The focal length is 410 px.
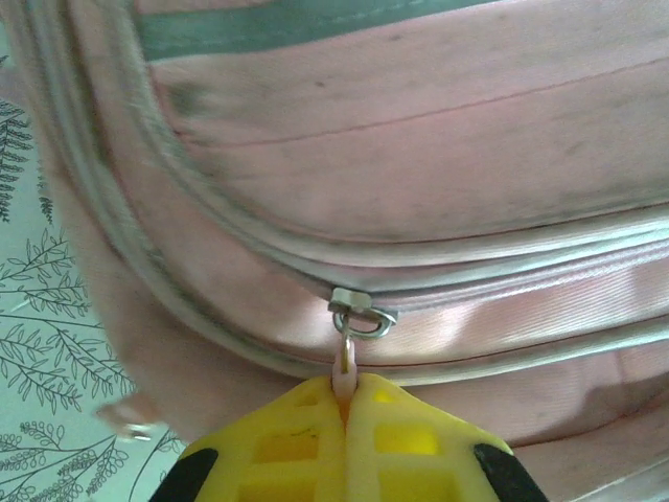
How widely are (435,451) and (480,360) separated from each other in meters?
0.063

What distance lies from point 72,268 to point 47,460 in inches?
2.95

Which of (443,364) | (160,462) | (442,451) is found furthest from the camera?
(160,462)

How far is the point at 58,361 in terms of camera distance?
6.39 inches

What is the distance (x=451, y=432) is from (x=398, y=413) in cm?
1.0

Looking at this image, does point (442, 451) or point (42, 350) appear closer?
point (442, 451)

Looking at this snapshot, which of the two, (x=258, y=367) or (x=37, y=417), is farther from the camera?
(x=37, y=417)

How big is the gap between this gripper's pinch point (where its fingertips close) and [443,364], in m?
0.042

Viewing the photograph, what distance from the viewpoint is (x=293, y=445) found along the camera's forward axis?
0.072m

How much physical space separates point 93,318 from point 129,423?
0.044 meters

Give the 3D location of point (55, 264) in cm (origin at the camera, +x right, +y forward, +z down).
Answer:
(-11.8, 16.8, 0.5)

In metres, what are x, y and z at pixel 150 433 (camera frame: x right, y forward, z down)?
(-0.074, 0.159, 0.072)

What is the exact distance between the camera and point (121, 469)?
156mm

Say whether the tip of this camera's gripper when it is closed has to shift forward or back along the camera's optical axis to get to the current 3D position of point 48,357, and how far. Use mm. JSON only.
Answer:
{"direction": "forward", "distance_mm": 69}

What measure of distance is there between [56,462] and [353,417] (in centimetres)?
14.9

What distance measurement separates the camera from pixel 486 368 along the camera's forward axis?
0.399 ft

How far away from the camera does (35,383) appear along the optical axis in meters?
0.160

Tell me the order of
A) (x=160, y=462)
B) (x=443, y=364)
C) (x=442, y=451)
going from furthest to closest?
(x=160, y=462)
(x=443, y=364)
(x=442, y=451)

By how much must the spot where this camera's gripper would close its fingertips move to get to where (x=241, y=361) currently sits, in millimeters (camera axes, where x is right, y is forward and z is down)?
(-32, 33, 0)

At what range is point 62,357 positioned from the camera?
163 mm

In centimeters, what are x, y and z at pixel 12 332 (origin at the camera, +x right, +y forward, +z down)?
(-13.2, 16.3, 3.3)

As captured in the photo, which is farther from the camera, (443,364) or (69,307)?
(69,307)

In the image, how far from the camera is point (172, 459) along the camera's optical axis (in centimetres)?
15.7

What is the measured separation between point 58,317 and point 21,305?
0.016 m

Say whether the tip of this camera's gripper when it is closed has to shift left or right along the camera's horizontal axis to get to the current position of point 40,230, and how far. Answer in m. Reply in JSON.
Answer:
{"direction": "left", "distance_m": 0.128}

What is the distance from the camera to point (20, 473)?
0.508 ft

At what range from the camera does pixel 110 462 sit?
15.6cm
